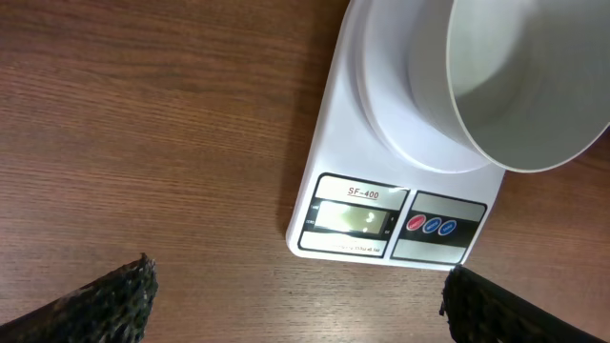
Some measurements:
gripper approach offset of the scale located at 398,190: 11.3 cm
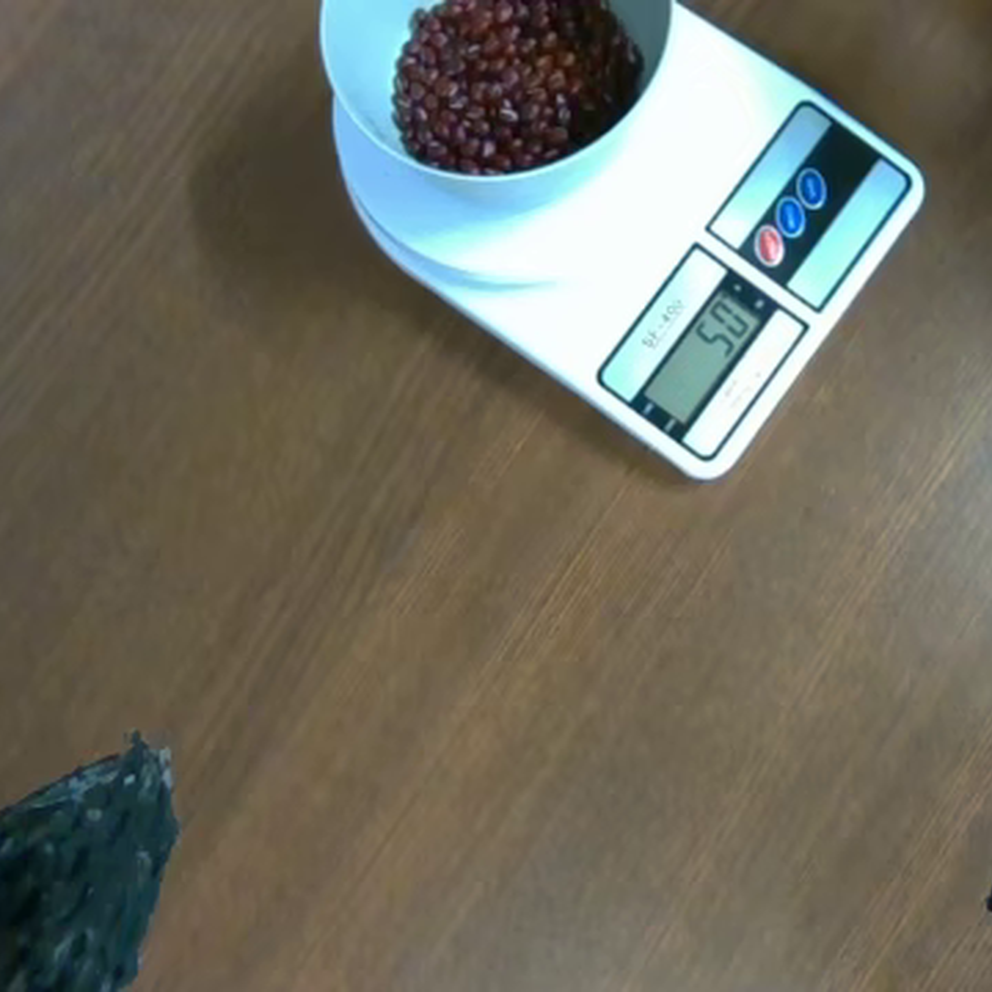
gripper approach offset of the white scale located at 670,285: 27.7 cm
